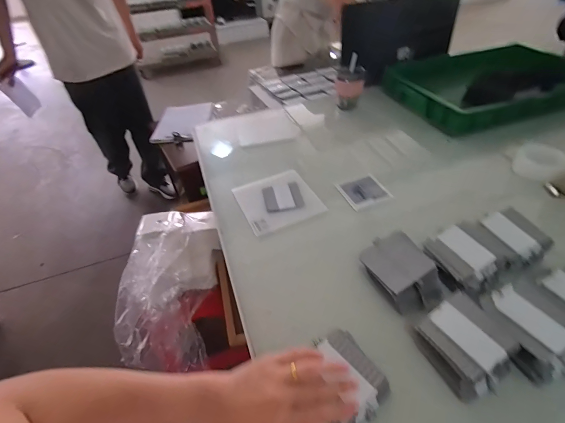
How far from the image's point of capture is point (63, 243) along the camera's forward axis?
5.550ft

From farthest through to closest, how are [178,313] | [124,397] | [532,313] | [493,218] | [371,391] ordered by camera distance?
[178,313], [493,218], [532,313], [371,391], [124,397]

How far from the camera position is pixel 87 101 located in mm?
1485

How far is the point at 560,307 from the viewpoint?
0.40 m

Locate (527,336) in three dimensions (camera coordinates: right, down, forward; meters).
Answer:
(0.313, 0.159, 0.376)

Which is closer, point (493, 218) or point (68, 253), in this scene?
point (493, 218)

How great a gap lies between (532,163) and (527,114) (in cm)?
27.5

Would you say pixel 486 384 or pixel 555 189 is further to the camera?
pixel 555 189

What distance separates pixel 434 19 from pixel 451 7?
0.06 metres

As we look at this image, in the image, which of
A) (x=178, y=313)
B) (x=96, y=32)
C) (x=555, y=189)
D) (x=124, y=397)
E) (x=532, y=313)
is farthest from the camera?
(x=96, y=32)

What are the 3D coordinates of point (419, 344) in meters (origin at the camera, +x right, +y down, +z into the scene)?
(0.185, 0.181, 0.400)

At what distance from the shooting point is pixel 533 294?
0.41 metres

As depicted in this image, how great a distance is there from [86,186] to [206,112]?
46.54 inches

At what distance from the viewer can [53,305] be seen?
1.54 metres

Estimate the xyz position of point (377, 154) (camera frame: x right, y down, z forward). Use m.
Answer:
(0.322, -0.194, 1.002)

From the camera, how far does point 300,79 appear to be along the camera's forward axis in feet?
4.20

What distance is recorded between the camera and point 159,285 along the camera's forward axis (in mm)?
660

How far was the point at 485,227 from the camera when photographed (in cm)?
50.1

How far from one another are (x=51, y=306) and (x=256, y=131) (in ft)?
4.81

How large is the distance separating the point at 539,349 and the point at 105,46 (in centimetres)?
178.6

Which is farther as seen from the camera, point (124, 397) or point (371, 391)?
point (371, 391)

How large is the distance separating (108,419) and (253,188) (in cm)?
46.2

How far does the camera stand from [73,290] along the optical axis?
159.9 centimetres
